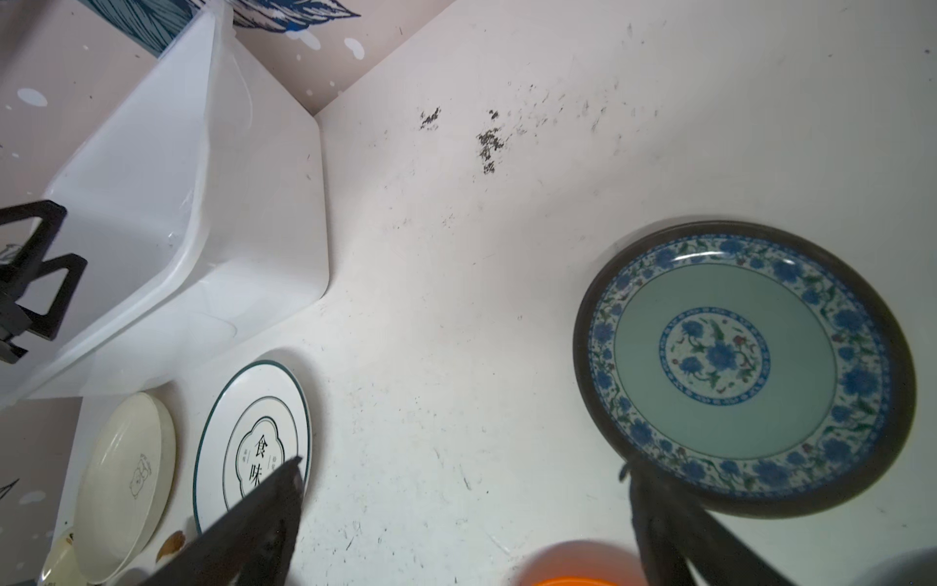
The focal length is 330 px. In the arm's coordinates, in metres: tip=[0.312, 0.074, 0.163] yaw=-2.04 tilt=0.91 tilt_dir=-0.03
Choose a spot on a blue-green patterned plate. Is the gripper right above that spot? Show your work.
Blue-green patterned plate: at (730, 365)
Going straight down, the gripper lands at: (571, 437)
Error right in the picture ≈ 0.095 m
Error up in the picture ≈ 0.039 m
Picture right, in the arm's axes = (cos(yaw), sin(yaw)) = (cos(-2.04), sin(-2.04)) = (-0.452, -0.892)
Picture up, in the arm's axes = (-sin(yaw), cos(yaw)) = (0.892, -0.452)
Move = error right × picture right + error up × picture up = 0.095 × (-0.452, -0.892) + 0.039 × (0.892, -0.452) = (-0.008, -0.102) m
Target = tip + move = (0.312, 0.074) + (-0.008, -0.102) = (0.304, -0.028) m
Length of the move = √((-0.008)² + (-0.102)²) = 0.102 m
Lined up (within 0.02 m)? 0.102 ≥ 0.02, so no
